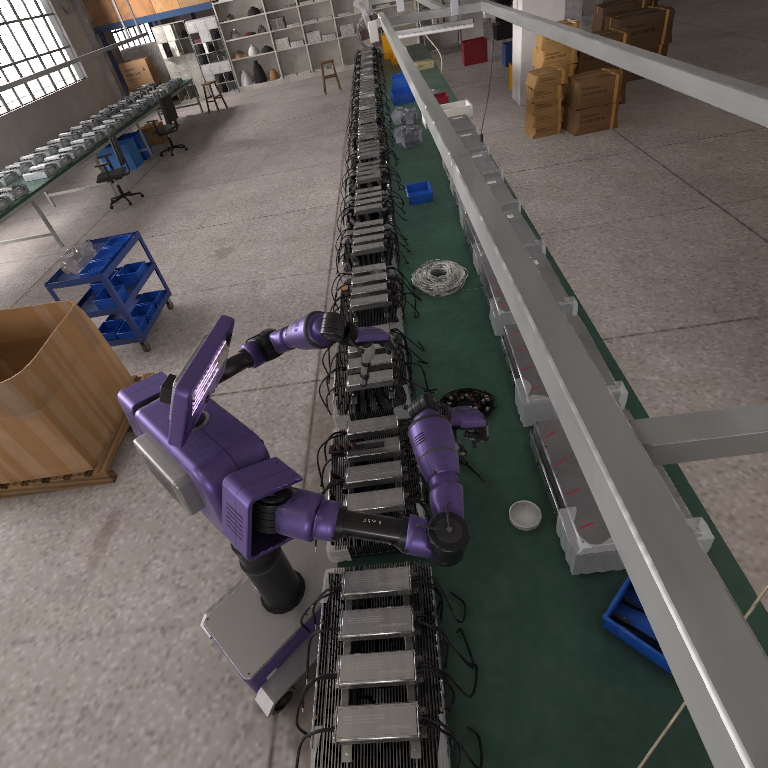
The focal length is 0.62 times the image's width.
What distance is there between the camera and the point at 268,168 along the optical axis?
795.3 centimetres

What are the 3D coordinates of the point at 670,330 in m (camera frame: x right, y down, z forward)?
(2.038, -0.381, 3.449)

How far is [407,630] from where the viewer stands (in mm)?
1353

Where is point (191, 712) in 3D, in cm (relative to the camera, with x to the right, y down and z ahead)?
(-84.8, 144.8, 213.7)

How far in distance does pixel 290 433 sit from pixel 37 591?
1.66 meters

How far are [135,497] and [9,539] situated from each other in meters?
0.79

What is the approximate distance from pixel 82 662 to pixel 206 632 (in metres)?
0.70

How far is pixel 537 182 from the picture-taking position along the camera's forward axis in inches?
225.93

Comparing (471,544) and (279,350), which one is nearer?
(471,544)

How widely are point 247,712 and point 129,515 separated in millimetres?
1485

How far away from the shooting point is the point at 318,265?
16.730 feet

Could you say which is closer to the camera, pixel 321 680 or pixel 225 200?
pixel 321 680

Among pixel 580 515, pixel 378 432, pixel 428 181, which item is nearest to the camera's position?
pixel 580 515

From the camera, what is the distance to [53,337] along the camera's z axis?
299.6 cm

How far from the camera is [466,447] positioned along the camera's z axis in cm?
201.8

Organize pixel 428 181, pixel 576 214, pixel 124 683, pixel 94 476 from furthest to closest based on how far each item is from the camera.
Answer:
pixel 576 214, pixel 428 181, pixel 94 476, pixel 124 683

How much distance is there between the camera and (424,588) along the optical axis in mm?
1543

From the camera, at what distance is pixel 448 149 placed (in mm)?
1317

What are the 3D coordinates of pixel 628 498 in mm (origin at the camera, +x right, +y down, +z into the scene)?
(236, 111, 468)

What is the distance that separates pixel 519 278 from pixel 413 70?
1.90 m

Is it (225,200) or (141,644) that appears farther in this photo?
(225,200)

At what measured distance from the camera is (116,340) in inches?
167.65

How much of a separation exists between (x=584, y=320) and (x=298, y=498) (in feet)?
6.05
